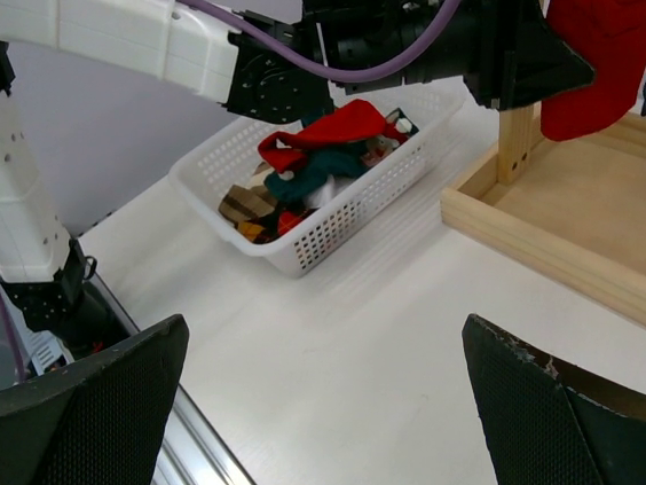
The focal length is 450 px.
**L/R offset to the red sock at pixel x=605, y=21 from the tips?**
20 centimetres right

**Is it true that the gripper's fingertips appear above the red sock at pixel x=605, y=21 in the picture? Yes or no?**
no

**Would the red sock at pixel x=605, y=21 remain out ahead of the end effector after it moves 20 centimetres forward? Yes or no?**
yes

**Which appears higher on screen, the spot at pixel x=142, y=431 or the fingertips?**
the fingertips

